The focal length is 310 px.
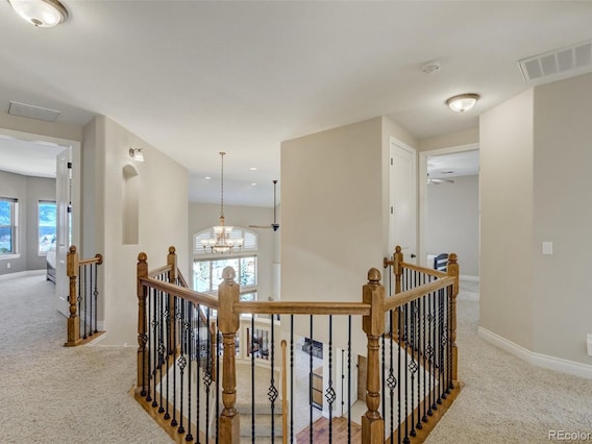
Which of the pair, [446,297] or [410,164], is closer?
[446,297]

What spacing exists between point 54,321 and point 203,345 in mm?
2632

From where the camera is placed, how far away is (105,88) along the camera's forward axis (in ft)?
9.60

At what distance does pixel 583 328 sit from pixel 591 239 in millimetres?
783

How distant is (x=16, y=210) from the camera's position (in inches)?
287

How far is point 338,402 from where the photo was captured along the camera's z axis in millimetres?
5696

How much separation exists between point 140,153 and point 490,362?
190 inches

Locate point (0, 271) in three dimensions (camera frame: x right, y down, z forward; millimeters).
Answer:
(-6733, 1127, 6869)

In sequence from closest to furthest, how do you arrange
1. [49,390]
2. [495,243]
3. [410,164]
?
[49,390]
[495,243]
[410,164]

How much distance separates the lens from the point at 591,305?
2826 millimetres

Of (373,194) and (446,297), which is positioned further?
(373,194)

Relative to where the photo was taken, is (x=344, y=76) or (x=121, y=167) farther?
(x=121, y=167)

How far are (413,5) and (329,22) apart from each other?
1.64 feet

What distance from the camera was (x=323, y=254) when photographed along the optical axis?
14.5ft

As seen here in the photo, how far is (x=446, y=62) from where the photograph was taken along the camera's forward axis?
2588 mm

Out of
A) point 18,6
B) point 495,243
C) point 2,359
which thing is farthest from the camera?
point 495,243

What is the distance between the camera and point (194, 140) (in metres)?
4.78

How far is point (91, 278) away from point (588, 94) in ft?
17.2

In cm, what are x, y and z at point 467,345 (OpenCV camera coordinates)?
(187, 135, 353)

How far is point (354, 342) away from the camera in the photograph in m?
4.08

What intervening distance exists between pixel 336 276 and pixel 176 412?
8.26 feet

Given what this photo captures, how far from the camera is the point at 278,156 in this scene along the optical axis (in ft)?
19.9

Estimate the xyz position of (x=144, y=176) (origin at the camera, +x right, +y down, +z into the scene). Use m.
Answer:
(-2.39, -0.71, 4.84)
